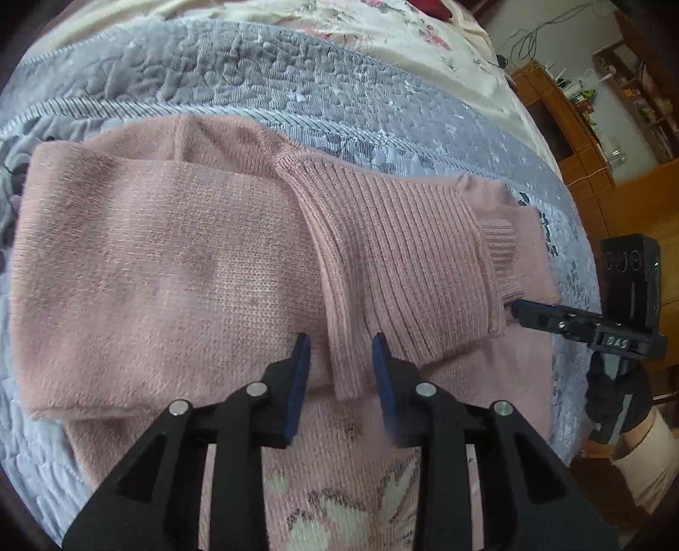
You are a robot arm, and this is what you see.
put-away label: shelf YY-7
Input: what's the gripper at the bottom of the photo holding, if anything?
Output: its jaws are open over the pink knit sweater and don't have anything clamped between them.
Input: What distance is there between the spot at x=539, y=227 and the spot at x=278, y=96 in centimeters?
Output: About 35.8 cm.
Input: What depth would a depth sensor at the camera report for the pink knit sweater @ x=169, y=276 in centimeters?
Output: About 10.9 cm.
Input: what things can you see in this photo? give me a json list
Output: ["pink knit sweater", "grey-blue quilted bedspread", "cream floral fabric", "black gripper jaws", "second black gripper", "gloved hand", "wooden furniture", "wall shelf"]
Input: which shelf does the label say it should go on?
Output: it should go on shelf YY-7.
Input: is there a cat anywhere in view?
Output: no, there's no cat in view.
